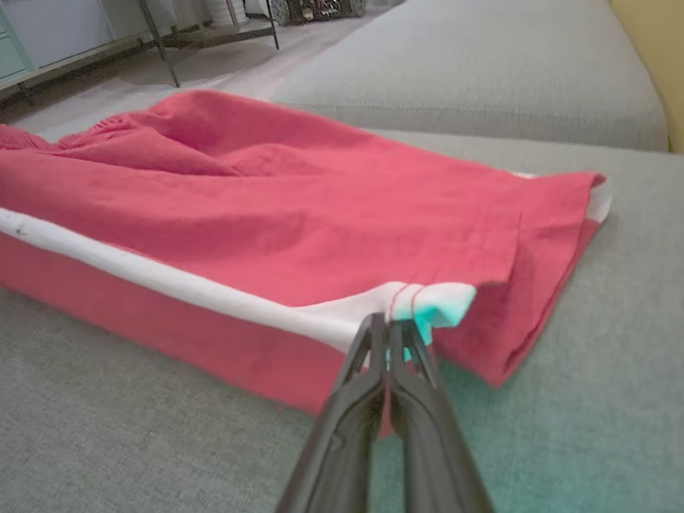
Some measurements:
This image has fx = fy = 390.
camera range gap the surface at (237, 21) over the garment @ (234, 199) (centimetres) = 291.1
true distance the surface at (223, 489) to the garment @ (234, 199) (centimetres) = 12.6
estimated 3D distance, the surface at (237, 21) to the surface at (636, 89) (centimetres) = 325.3
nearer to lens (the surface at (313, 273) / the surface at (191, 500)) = surface at (191, 500)
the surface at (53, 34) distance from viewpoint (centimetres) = 201.9
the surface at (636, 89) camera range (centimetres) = 46.4
